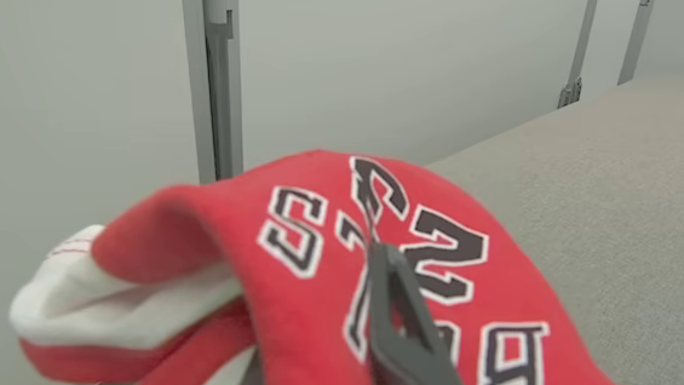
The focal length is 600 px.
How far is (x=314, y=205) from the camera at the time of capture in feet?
0.290

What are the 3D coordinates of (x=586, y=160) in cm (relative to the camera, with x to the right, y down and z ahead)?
(28.8, -3.7, 68.1)

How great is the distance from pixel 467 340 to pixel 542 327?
1.4 centimetres

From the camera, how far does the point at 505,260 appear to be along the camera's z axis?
111 mm

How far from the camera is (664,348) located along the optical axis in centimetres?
40.9

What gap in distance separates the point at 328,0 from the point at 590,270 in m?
0.524

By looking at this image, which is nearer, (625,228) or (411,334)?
(411,334)

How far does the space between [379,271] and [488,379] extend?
2.2 centimetres

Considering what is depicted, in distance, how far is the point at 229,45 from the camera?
74.0 cm

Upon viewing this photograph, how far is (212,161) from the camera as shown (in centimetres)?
78.4

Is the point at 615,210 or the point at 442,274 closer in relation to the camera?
the point at 442,274

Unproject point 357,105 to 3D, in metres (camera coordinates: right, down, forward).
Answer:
(0.028, -0.137, 0.952)

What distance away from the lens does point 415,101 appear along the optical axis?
1060 millimetres

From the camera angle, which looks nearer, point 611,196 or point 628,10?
point 611,196

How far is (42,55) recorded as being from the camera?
58.4cm

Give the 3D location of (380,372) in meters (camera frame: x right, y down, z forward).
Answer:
(0.005, 0.022, 0.072)

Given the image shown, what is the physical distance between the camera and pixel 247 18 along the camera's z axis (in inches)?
29.26

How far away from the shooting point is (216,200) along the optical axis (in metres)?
0.081

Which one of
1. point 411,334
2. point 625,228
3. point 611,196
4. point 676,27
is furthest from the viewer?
point 676,27

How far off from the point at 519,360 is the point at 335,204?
37 mm

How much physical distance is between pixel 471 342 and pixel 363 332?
23mm

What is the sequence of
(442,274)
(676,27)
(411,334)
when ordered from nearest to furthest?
(411,334)
(442,274)
(676,27)

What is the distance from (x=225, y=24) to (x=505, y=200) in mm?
392
